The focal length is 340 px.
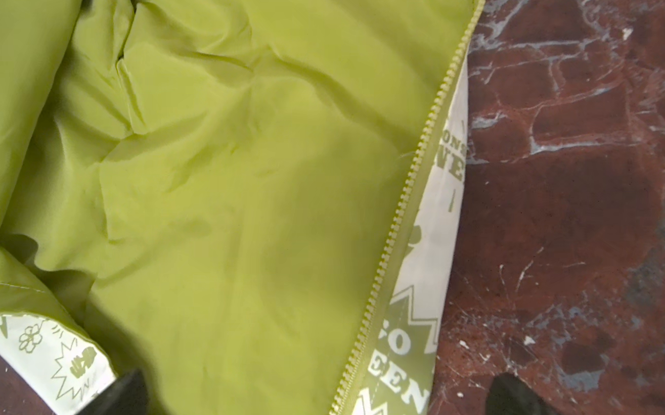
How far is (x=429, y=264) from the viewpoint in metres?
0.16

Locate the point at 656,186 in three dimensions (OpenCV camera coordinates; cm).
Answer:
(15.5, -1.0, 17.6)

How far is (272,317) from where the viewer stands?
18.6 cm

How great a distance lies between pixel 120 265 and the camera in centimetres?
20.1

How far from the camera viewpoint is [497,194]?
0.19 meters

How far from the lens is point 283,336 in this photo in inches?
7.25

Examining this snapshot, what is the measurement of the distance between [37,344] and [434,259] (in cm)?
22.6

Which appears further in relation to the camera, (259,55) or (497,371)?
(259,55)

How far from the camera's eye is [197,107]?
0.617 feet

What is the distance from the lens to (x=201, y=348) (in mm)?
189

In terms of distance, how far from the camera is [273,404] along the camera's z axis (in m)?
0.18

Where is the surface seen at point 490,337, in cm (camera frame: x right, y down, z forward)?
(7.6, 5.9, 17.7)

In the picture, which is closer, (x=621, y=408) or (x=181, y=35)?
(x=621, y=408)

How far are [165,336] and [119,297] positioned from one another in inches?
1.47

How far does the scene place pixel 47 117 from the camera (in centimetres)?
21.0

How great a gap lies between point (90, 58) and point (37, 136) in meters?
0.06

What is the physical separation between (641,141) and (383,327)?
155 millimetres

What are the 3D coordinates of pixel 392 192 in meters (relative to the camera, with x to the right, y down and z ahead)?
(0.031, -0.008, 0.186)

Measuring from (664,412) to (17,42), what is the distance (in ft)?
1.22

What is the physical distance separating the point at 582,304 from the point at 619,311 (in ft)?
0.05

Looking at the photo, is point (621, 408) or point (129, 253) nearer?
point (621, 408)
